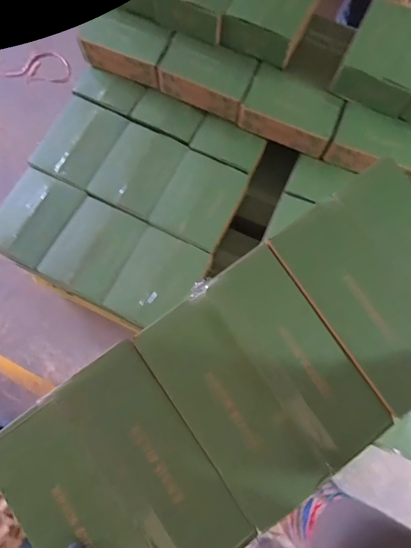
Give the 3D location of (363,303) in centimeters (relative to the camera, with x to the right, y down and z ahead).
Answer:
(18.3, 3.4, 40.8)

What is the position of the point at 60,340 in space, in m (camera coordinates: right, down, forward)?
(-0.536, 0.245, 1.308)

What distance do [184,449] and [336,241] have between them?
0.29 metres

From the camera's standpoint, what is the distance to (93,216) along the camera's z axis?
3.244ft

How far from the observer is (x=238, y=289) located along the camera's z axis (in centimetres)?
40.6

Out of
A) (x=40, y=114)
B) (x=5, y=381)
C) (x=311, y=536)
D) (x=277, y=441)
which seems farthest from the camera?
(x=40, y=114)

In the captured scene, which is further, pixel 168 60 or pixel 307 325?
pixel 168 60

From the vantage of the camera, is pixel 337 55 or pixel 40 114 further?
pixel 40 114

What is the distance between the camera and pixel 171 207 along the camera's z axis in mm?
980

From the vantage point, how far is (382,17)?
0.95 meters

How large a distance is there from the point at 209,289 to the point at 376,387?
8.63 inches

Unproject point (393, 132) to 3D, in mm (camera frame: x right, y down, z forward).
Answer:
(520, -392, 982)

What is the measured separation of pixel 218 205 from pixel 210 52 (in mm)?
464

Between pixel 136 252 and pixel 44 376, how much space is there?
0.67 m

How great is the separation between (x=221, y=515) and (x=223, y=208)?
76.7 centimetres

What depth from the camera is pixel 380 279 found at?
0.41m

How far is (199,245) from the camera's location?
0.95 meters

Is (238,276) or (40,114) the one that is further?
(40,114)

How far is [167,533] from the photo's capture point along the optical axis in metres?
0.36

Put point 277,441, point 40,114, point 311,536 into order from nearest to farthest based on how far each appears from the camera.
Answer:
point 277,441 → point 311,536 → point 40,114

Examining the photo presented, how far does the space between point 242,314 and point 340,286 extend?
0.397 feet

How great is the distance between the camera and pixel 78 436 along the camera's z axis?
369 millimetres

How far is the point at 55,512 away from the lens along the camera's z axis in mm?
362
